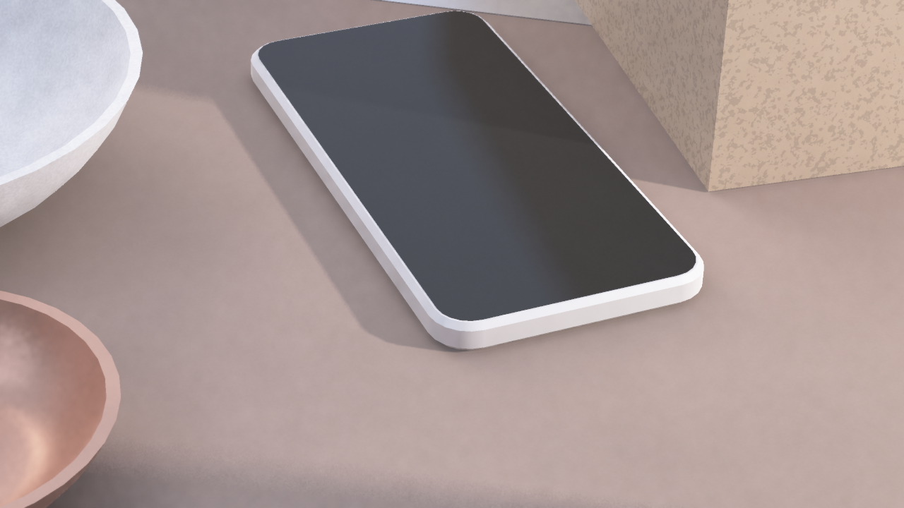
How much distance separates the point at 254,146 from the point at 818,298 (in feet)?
0.511

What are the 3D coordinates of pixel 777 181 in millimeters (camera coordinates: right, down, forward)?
(85, -19, 576)

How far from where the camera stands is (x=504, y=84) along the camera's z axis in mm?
600

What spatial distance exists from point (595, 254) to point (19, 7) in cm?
17.6

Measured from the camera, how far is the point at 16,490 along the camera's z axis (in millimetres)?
460

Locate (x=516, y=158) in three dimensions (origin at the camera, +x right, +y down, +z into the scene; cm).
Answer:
(1.7, -2.5, 56.8)

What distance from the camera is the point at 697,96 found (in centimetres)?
57.0

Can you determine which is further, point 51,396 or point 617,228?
point 617,228

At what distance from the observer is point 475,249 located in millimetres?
532

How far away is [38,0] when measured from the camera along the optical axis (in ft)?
1.939

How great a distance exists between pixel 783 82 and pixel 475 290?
0.103 metres

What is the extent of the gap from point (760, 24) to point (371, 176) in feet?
0.344

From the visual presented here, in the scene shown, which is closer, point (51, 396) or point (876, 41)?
point (51, 396)

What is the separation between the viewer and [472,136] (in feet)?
1.892

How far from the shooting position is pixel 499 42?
62.0 centimetres

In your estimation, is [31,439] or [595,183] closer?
[31,439]

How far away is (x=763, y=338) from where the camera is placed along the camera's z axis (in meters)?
0.519

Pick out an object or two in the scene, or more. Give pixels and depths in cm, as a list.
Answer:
- phone (472, 180): 55.8 cm
